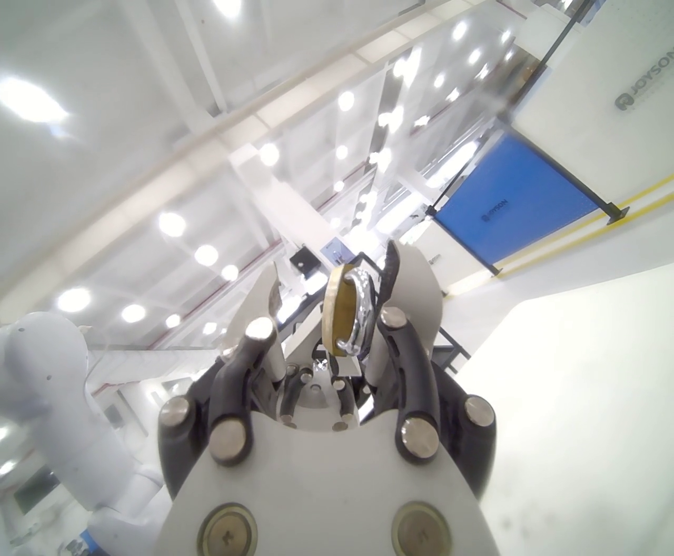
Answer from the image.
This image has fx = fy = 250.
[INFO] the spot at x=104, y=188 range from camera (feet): 8
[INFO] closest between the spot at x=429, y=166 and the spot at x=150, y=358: spot at x=150, y=358
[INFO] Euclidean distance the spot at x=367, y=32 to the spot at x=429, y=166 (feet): 10
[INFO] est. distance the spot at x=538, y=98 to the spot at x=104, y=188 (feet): 12
